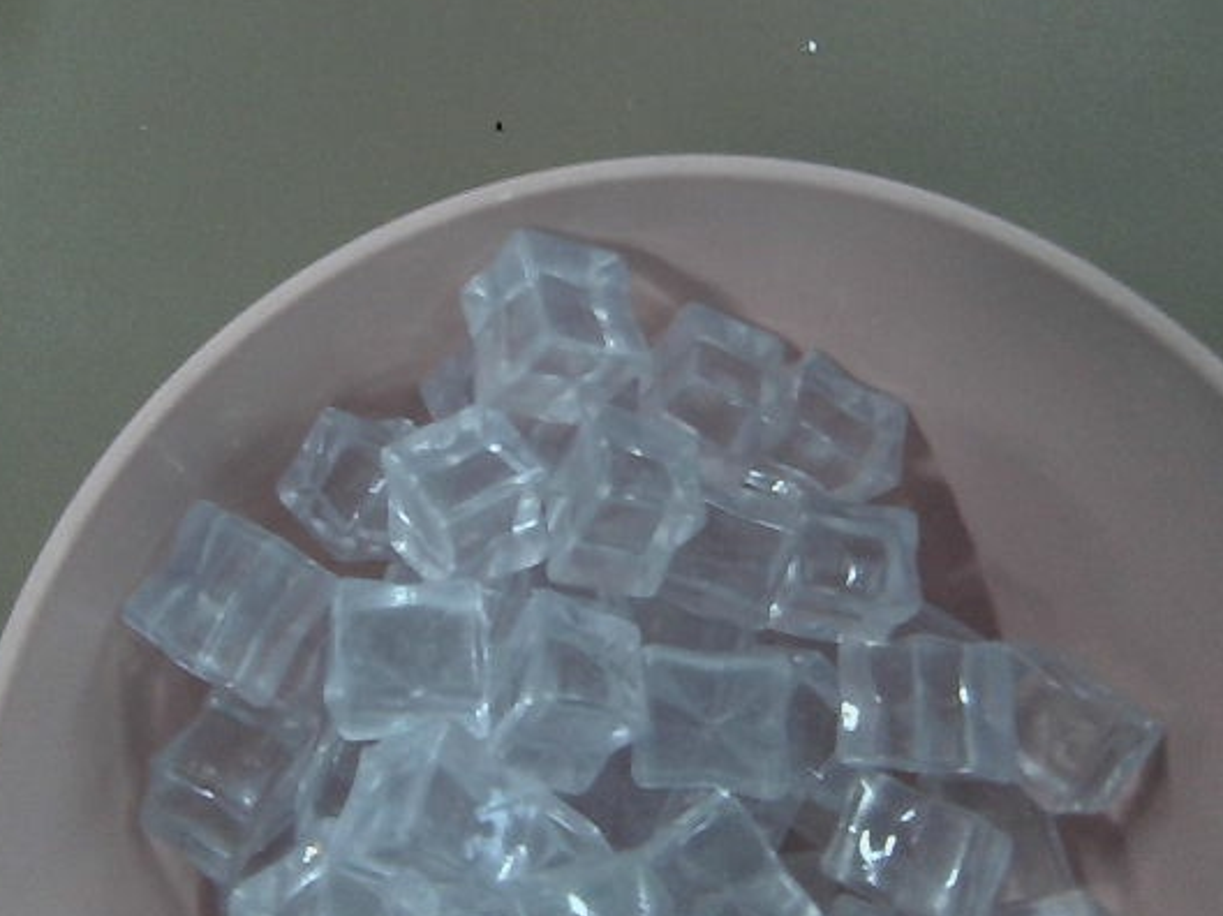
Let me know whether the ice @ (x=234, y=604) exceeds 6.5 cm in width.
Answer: No
